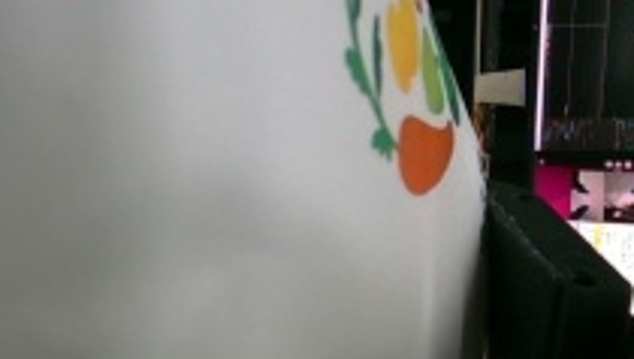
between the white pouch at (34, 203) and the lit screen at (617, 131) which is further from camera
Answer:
The farther one is the lit screen.
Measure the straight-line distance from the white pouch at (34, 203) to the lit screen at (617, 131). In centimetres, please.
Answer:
196.7 cm
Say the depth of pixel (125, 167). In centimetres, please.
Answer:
About 5.7 cm from the camera.
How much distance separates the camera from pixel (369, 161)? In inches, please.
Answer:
3.1 in.
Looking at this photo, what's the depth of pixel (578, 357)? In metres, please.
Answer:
The camera is 0.080 m from pixel (578, 357).
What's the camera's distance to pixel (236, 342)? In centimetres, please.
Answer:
It's roughly 6.6 cm from the lens.
